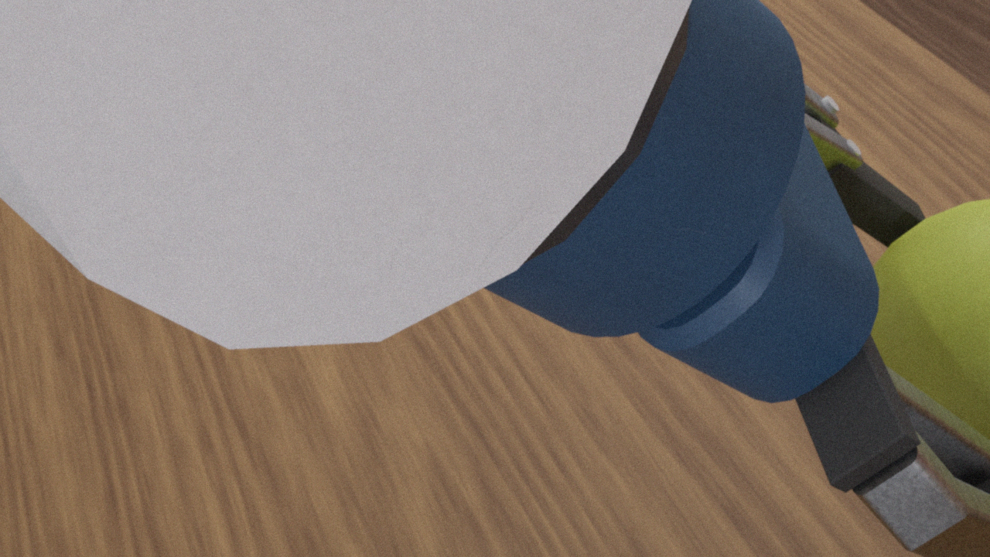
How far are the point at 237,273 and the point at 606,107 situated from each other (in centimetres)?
5.9

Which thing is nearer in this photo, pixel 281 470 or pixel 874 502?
pixel 874 502

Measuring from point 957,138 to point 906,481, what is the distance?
0.387m

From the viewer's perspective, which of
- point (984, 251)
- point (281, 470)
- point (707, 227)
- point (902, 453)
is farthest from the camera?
point (281, 470)

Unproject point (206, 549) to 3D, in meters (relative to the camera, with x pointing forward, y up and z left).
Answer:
(0.523, -0.083, 0.088)

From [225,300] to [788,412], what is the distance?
355 millimetres

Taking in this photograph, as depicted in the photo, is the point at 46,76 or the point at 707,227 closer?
the point at 46,76

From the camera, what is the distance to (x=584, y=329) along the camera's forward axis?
30.6cm

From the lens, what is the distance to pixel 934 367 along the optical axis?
1.208ft

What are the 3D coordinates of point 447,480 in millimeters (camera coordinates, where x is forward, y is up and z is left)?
(536, -63, 15)

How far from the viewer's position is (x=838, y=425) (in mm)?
314

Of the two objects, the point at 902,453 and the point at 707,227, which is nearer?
the point at 707,227

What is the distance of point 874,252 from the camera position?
612mm

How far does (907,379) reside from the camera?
0.373 meters

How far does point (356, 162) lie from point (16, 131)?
0.046 metres

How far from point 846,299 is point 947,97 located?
1.367 feet

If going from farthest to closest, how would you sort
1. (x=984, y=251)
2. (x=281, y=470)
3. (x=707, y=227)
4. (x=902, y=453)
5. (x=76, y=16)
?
(x=281, y=470) → (x=984, y=251) → (x=902, y=453) → (x=707, y=227) → (x=76, y=16)

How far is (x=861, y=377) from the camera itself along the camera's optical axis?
0.315 meters

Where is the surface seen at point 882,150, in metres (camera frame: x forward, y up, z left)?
(0.670, 0.050, -0.151)

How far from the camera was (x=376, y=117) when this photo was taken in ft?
0.710

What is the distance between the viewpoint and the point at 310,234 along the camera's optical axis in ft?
0.714

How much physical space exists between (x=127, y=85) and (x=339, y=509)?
0.350m

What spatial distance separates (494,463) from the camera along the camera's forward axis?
540mm
